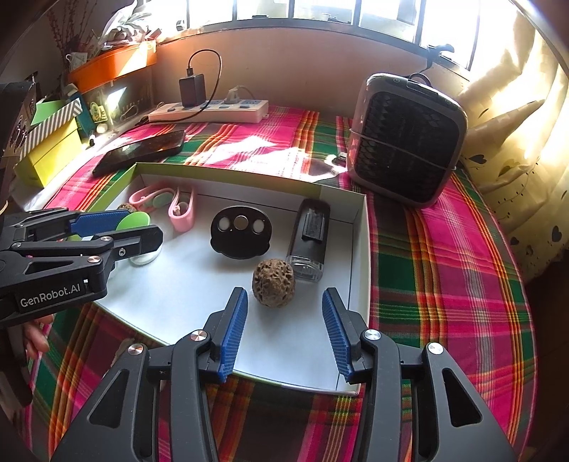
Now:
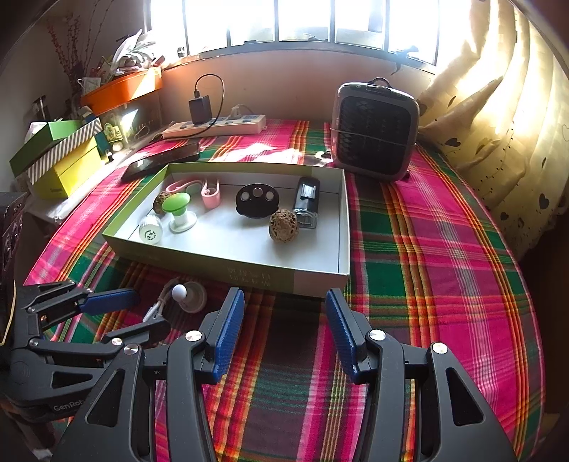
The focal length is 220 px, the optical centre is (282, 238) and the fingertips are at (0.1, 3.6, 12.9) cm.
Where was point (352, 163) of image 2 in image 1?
[373, 180]
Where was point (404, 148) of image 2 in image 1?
[443, 171]
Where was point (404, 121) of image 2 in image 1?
[449, 137]
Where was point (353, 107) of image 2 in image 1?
[385, 107]
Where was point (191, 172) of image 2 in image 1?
[164, 176]
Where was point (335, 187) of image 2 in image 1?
[350, 215]
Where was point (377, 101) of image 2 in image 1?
[419, 104]
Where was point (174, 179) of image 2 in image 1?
[143, 183]
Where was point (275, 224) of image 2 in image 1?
[260, 284]
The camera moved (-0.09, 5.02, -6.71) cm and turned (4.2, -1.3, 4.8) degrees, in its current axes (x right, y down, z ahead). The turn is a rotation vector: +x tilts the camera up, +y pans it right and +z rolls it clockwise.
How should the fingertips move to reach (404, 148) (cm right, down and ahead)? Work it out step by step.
In image 1: (443, 171)
Lens distortion: too large to triangulate
Depth by eye ≈ 23.3 cm
Right of the camera ≈ 15.6 cm
Down from the camera ≈ -11.6 cm
From the fingertips = (right, down, depth) - fingertips = (15.6, -11.6, 23.3) - (0.1, 3.6, 12.9) = (15.5, -15.2, 10.4) cm
Between the fingers? no
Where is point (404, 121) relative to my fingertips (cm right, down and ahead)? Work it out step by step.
In image 1: (449, 137)
Lens distortion: too large to triangulate
Depth by eye ≈ 21.3 cm
Right of the camera ≈ 15.1 cm
Down from the camera ≈ -14.5 cm
From the fingertips = (right, down, depth) - fingertips = (15.1, -14.5, 21.3) - (0.1, 3.6, 12.9) = (15.0, -18.1, 8.4) cm
Between the fingers? no
